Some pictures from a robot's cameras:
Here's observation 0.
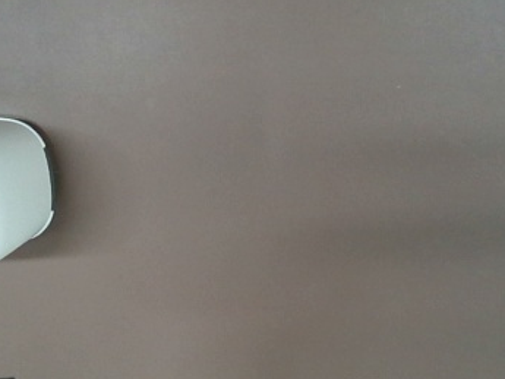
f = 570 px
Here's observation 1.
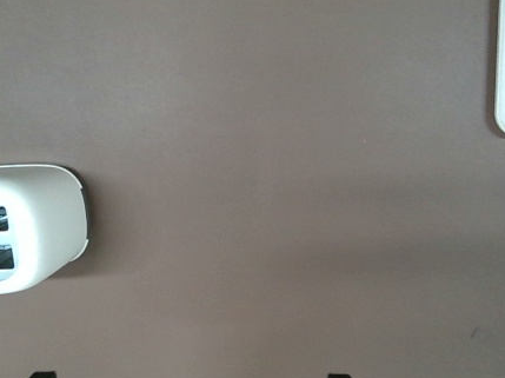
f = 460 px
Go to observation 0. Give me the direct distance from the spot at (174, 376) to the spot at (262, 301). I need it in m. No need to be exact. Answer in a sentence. Going straight from the spot at (174, 376) to the spot at (262, 301) covers 0.14 metres.
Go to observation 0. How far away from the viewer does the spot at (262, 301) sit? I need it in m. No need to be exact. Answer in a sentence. The camera is separated from the spot at (262, 301) by 0.65 metres.
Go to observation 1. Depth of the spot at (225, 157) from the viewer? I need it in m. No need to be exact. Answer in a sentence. In camera coordinates, the spot at (225, 157) has a depth of 0.61 metres.
